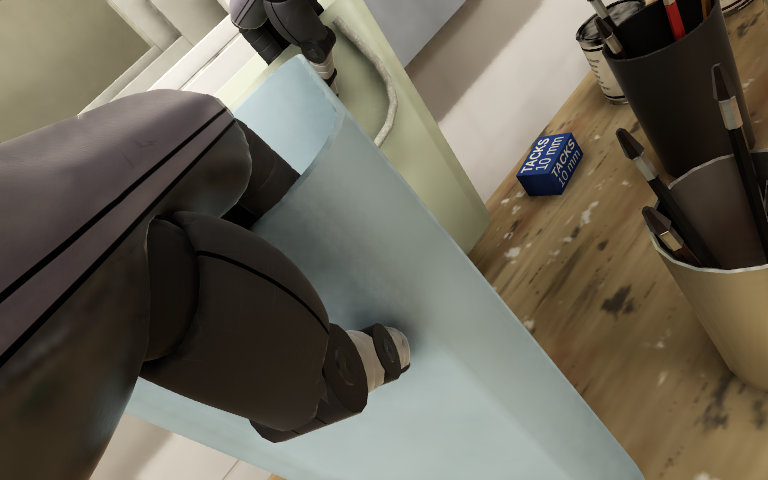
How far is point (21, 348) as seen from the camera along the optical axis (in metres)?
0.048

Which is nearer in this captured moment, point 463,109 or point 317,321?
point 317,321

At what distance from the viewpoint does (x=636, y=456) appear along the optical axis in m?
0.385

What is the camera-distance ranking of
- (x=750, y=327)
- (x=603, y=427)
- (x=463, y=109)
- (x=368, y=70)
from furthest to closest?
(x=463, y=109), (x=368, y=70), (x=750, y=327), (x=603, y=427)

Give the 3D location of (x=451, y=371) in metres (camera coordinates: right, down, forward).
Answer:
(0.025, 0.049, 0.185)

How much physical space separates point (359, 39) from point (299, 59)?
175 millimetres

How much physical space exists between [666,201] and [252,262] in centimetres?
32.6

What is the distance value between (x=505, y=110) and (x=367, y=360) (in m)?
0.792

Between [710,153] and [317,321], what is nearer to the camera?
[317,321]

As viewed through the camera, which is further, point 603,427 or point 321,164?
point 603,427

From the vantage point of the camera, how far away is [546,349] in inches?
19.70

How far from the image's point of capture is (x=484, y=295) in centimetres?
19.3

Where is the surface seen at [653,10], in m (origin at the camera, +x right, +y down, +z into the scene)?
(0.269, -0.229, 0.501)

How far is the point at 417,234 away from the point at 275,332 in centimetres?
8.9

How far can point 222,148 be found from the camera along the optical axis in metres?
0.103

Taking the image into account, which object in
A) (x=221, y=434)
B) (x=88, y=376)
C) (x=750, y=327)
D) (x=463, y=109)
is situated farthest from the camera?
(x=463, y=109)

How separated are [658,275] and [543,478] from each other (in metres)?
0.315

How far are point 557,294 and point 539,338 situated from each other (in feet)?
0.182

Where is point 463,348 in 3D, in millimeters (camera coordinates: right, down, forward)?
(29, 40, 183)

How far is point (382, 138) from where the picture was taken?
45.6cm

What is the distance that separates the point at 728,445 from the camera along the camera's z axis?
0.353 meters

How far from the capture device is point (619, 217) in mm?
557

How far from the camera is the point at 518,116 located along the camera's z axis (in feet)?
2.836
